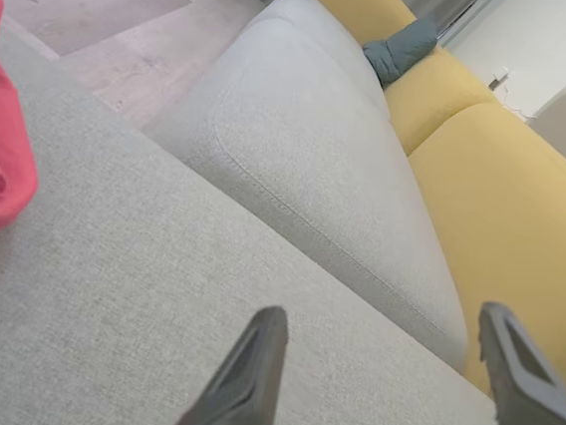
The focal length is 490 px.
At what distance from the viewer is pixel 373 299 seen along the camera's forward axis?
0.676 metres

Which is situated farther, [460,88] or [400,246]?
[460,88]

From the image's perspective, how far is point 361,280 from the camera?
2.180ft

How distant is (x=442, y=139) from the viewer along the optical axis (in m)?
1.556

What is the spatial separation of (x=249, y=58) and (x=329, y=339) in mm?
734

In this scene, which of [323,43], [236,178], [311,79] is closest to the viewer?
[236,178]

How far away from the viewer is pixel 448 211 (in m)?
1.207

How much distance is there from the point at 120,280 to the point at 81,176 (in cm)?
8.5

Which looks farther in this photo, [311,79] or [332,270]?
[311,79]

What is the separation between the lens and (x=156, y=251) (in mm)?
321

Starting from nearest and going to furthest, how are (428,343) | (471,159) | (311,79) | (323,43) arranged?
(428,343) < (311,79) < (471,159) < (323,43)

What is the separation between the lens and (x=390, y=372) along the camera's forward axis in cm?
40.0

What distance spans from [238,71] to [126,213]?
0.612 metres

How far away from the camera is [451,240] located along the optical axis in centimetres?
110.5

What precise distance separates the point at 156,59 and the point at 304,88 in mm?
764

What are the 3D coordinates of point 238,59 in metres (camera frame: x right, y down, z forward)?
(-0.077, -0.285, 0.996)

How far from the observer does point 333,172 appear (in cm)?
75.0

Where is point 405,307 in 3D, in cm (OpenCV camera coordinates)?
(17.8, 13.9, 69.1)

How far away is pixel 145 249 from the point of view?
315 mm

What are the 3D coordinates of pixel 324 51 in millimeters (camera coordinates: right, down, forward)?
(135, -494, 1583)

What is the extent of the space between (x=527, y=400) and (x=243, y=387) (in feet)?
0.156

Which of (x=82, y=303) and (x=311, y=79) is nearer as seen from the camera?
(x=82, y=303)

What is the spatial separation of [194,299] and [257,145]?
1.252ft
